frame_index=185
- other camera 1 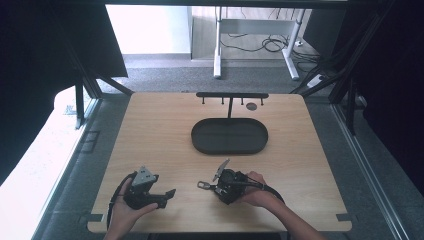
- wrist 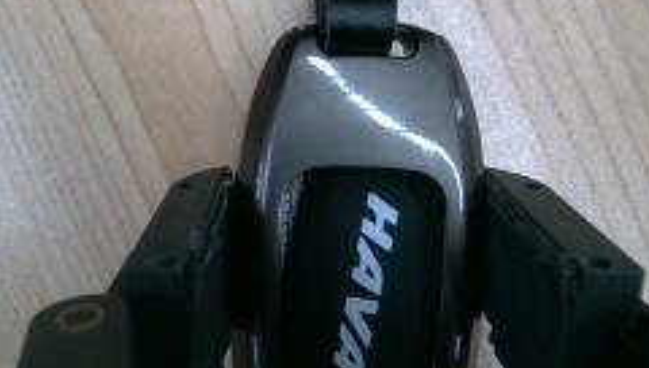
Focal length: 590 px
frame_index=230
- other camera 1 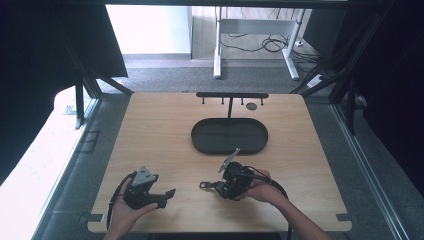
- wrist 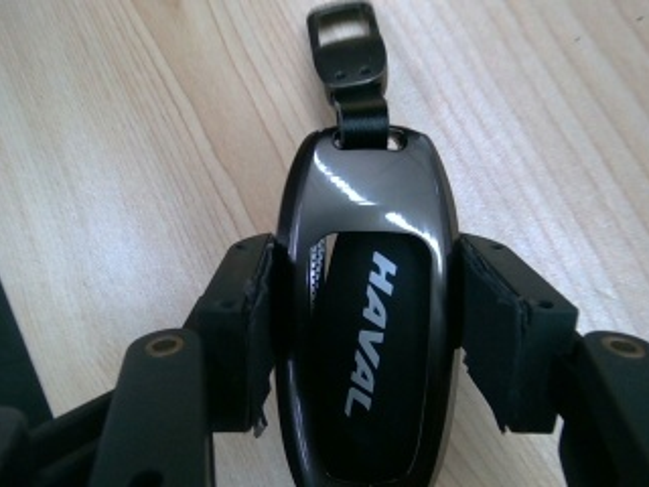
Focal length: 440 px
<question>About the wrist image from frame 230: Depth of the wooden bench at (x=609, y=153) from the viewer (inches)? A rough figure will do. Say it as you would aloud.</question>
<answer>Five inches</answer>
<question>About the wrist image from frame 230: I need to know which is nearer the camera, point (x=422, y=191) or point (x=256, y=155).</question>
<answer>Point (x=422, y=191)</answer>
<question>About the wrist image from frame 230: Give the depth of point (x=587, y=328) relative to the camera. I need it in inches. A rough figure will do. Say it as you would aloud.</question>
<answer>Five inches</answer>
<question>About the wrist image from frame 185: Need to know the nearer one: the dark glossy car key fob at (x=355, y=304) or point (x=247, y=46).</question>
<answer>The dark glossy car key fob at (x=355, y=304)</answer>
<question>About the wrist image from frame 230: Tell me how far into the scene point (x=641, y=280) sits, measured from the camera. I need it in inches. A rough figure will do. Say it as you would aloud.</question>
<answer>Five inches</answer>
